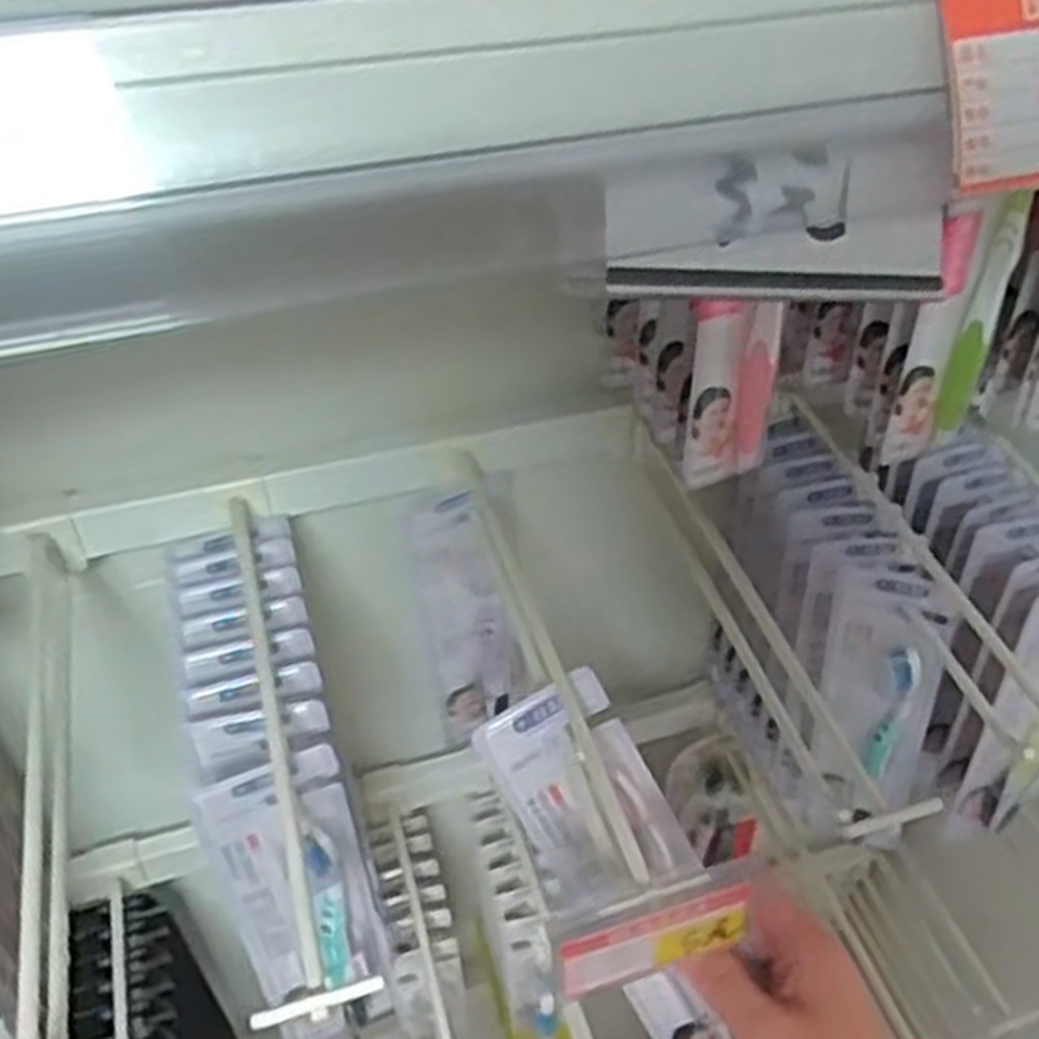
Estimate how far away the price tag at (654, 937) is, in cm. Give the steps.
Edge pixels: (555, 963), (751, 897)
True size: about 7.2 cm
Apparent size = sqrt((751 - 555)^2 + (963 - 897)^2) = 207 px
Focal length: about 1190 px
Distance from the camera = focal length * true size / apparent size = 1190 * 7.2 / 207 = 41.4 cm
